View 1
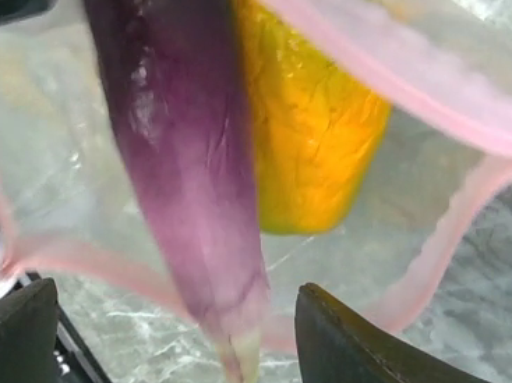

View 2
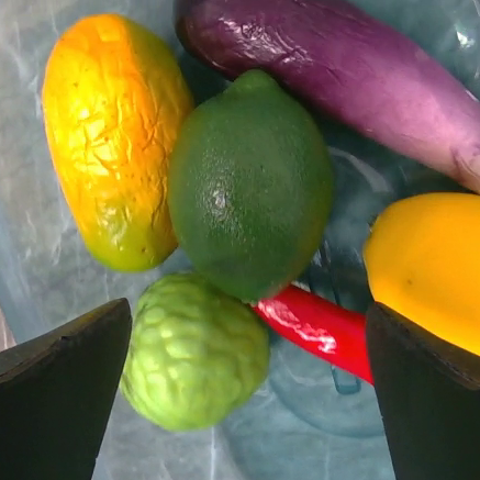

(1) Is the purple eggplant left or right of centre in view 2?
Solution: Right
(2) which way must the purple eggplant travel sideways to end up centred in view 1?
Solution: Right
